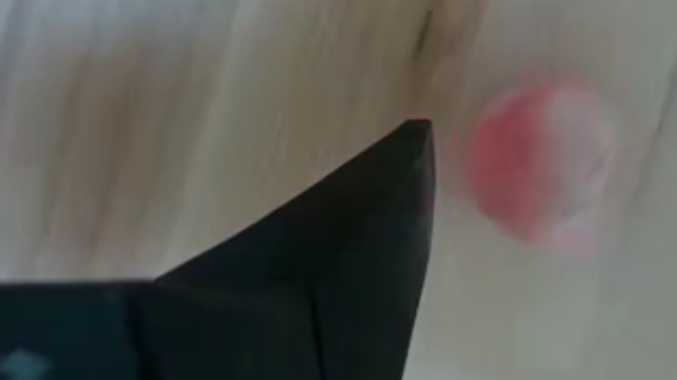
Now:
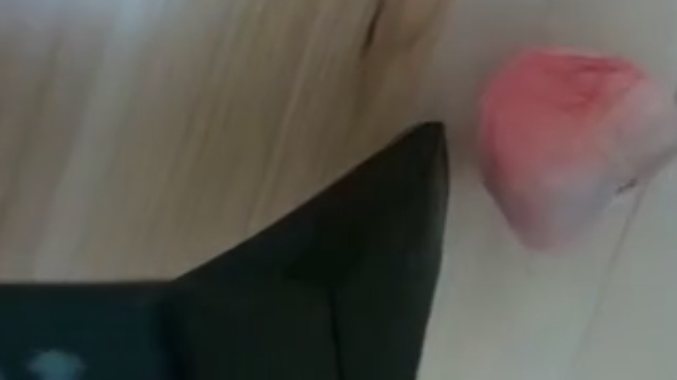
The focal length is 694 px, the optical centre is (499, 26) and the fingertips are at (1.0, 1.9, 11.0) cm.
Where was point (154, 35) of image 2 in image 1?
[258, 44]
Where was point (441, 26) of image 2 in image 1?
[476, 31]
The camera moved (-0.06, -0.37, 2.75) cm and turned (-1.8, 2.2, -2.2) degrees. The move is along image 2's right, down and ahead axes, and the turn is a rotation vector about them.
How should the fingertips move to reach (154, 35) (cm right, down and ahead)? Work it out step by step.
Same point in image 1: (258, 44)
Lens distortion: small
Corrected for the turn = (258, 44) rotated by (1.8, -2.2, 2.2) degrees = (228, 12)
Shift in x = 228 - 154 = 74 px
Pixels from centre = 228 - 499 = -271 px
Depth = (focal length * move right - pixels from centre * move ahead) / shift = (694 * (-0.06) - (-271) * 2.75) / 74 = (-41.64 - (-745.25)) / 74 = 703.61 / 74 = 9.5 cm
Right of the camera = (x - centre x) * depth / focal length = (154 - 499) * 9.5 / 694 = -4.7 cm
Down from the camera = (y - centre y) * depth / focal length = (35 - 26) * 9.5 / 694 = 0.1 cm
From the fingertips = (right, down, depth) - fingertips = (-4.7, 0.1, 9.5) - (1.0, 1.9, 11.0) = (-5.7, -1.8, -1.5) cm
Would closing now pinch that exact spot? no
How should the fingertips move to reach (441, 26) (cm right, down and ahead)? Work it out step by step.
Same point in image 1: (476, 31)
Lens distortion: small, but there's too little parallax to triangulate reliably
Estimated depth ~ 10.7 cm
Right of the camera = (x - centre x) * depth / focal length = (441 - 499) * 10.7 / 694 = -0.9 cm
Down from the camera = (y - centre y) * depth / focal length = (26 - 26) * 10.7 / 694 = 0.0 cm
From the fingertips = (right, down, depth) - fingertips = (-0.9, 0.0, 10.7) - (1.0, 1.9, 11.0) = (-1.9, -1.9, -0.3) cm
Would closing now pinch that exact spot? no
